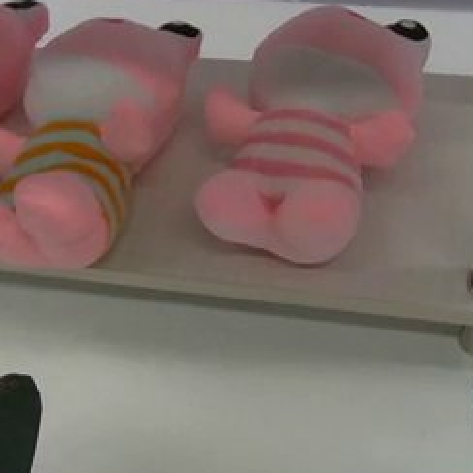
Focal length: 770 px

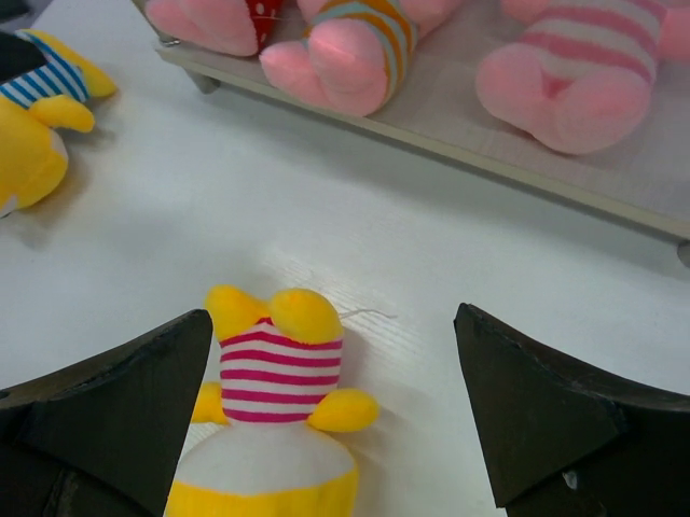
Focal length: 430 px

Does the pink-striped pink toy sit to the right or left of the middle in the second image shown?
Right.
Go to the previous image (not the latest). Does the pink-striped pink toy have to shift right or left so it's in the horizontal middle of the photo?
Left.
